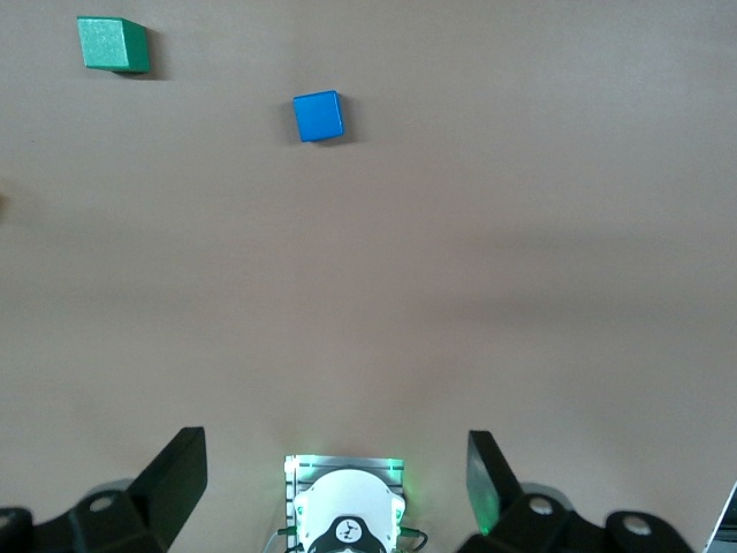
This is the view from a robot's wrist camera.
range to the point at (538, 474) - 0.751 meters
the point at (14, 355) distance from viewpoint - 0.664 meters
sensor-to-point at (328, 89) distance - 0.541 meters
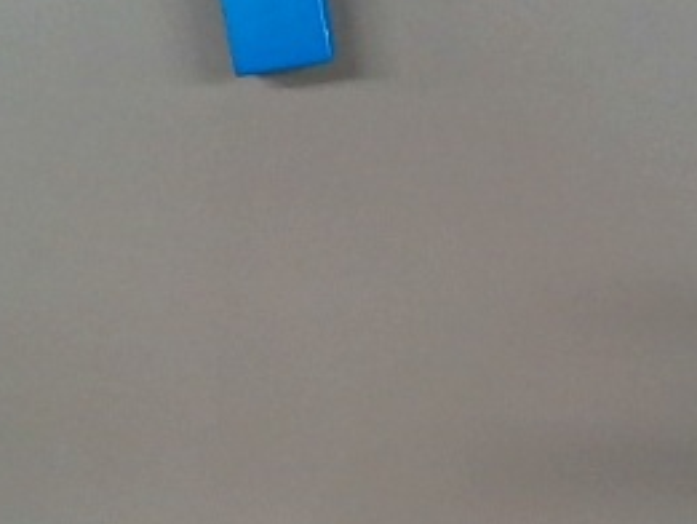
range to the point at (377, 298) - 0.608 meters
the point at (105, 177) distance from viewpoint - 0.596 meters
sensor-to-point at (580, 217) distance - 0.594 meters
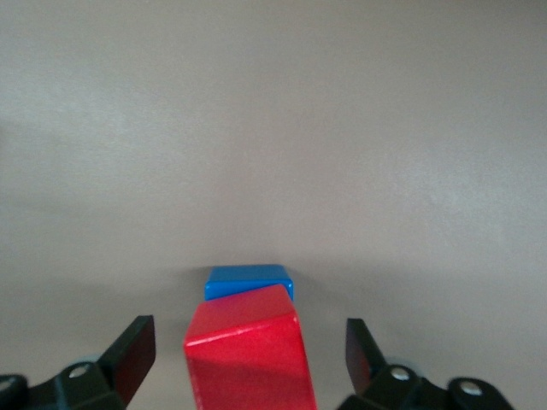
range to the point at (362, 237) - 0.241 meters
the point at (370, 140) distance from viewpoint - 0.240 meters
sensor-to-point at (247, 218) distance - 0.232 meters
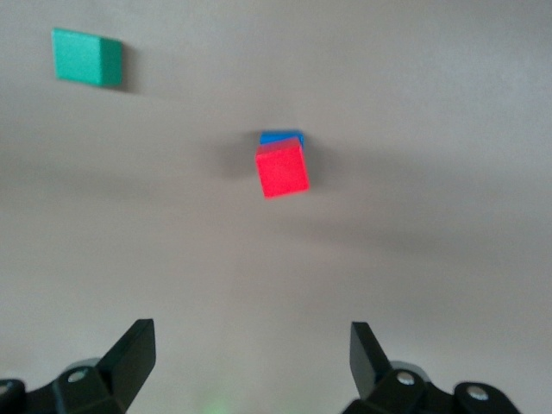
range to the point at (463, 156) - 0.440 meters
the point at (20, 360) distance from viewpoint - 0.566 meters
sensor-to-point at (116, 253) distance - 0.490 meters
